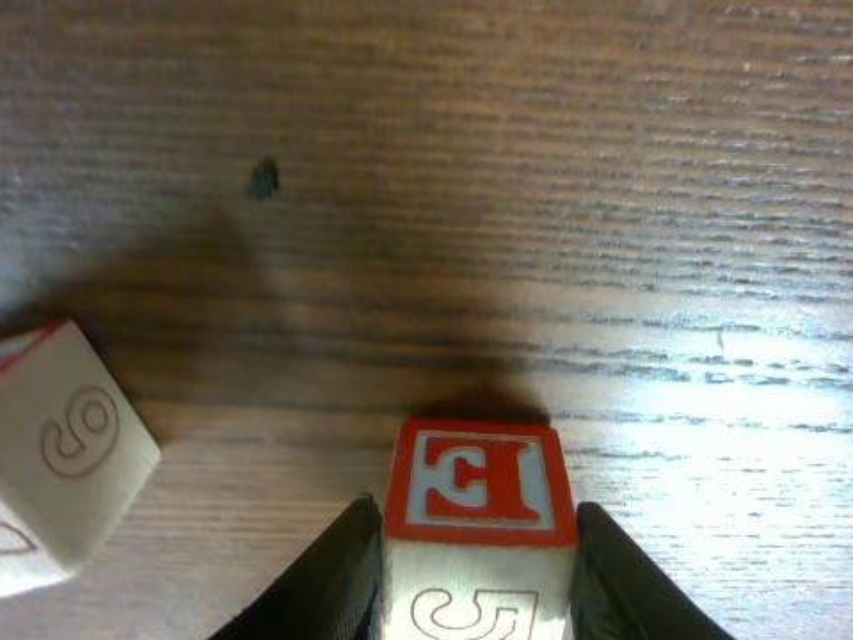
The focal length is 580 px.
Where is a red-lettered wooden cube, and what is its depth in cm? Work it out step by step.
Location: (480, 523)
Edge pixels: (385, 528), (577, 538)
Apparent span = √((577 − 385)² + (538 − 528)²) = 192 px
Physical span ≈ 2.7 cm
Depth = focal length × physical span ÷ apparent span = 580 × 2.7 ÷ 192 = 8.2 cm
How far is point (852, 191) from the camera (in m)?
0.094
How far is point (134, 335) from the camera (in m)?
0.100
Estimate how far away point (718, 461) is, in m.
0.117
